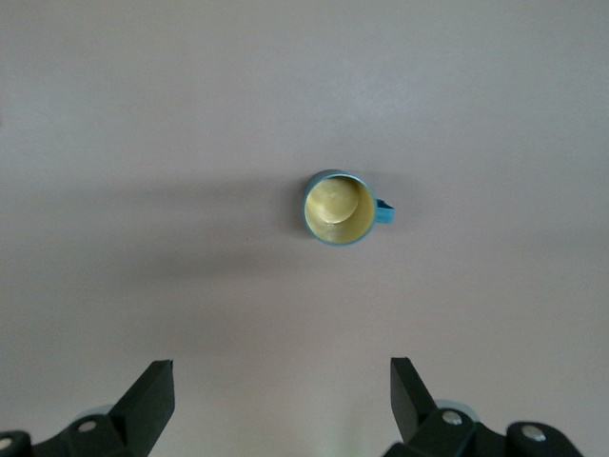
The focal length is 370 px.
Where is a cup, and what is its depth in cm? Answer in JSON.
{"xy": [341, 208], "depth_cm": 49.6}
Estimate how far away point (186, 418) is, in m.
0.574
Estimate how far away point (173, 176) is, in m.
0.483
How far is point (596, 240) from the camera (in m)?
0.522
